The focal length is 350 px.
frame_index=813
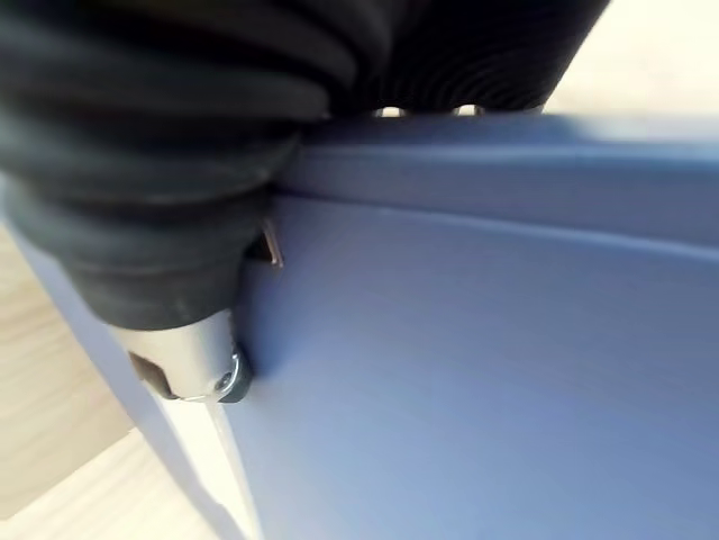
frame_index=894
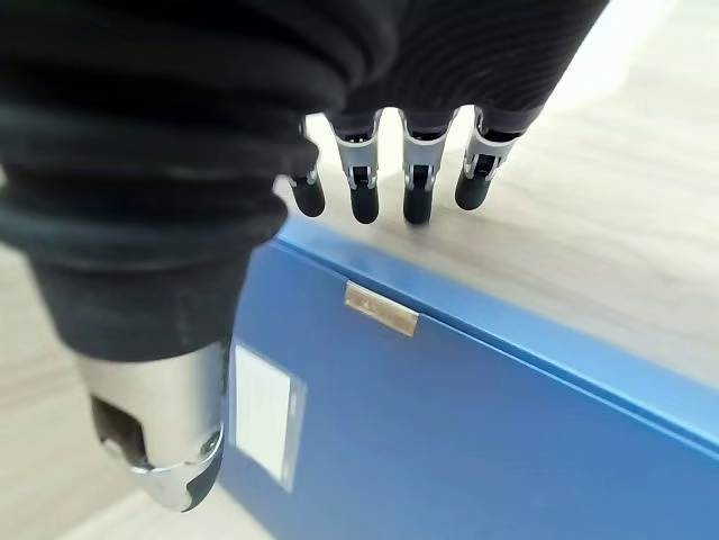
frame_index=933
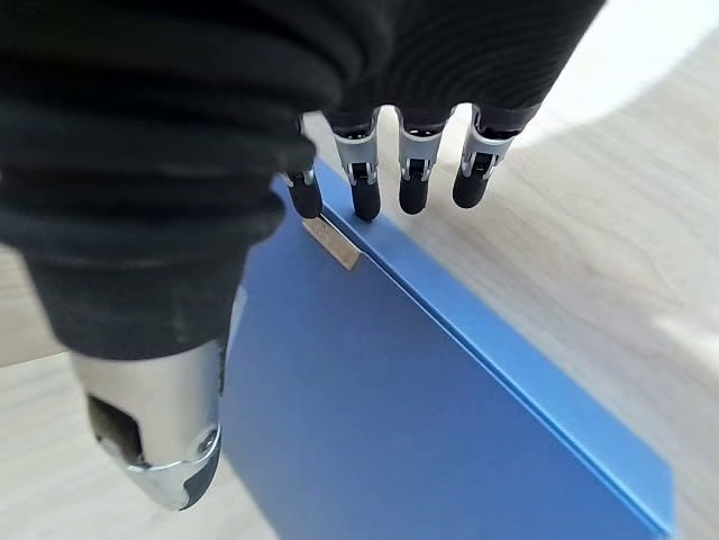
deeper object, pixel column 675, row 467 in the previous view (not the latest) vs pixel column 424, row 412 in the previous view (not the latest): pixel column 424, row 412 in the previous view (not the latest)
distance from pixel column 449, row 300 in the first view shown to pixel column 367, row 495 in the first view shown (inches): 3
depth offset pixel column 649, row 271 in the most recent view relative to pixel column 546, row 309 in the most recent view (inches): -1
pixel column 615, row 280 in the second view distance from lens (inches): 5
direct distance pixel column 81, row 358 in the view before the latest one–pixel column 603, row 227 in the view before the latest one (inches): 7
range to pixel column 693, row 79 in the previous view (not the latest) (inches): 6
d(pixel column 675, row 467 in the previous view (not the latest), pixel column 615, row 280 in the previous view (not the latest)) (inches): 3
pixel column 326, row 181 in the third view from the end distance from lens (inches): 3
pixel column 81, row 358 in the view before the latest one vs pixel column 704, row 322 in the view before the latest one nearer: pixel column 81, row 358 in the view before the latest one
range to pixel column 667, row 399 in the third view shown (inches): 6
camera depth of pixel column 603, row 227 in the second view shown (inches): 6
